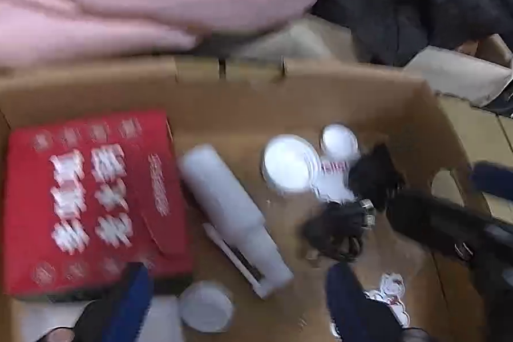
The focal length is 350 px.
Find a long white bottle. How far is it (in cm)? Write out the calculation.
Location: (233, 214)
Edge pixels: (186, 152), (278, 290)
Size in pixels = √((278 − 186)² + (290 − 152)²) = 166 px
Actual size ≈ 10.0 cm
Depth = focal length × actual size / size in pixels = 350 × 10.0 / 166 = 21.1 cm
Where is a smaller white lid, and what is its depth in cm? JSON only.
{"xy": [206, 305], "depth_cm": 20.0}
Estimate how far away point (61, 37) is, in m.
0.224
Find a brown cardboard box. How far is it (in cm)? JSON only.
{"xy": [382, 99], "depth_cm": 25.3}
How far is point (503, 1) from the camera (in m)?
0.415
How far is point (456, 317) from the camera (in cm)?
21.2
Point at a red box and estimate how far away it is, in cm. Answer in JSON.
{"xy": [96, 203], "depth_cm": 18.6}
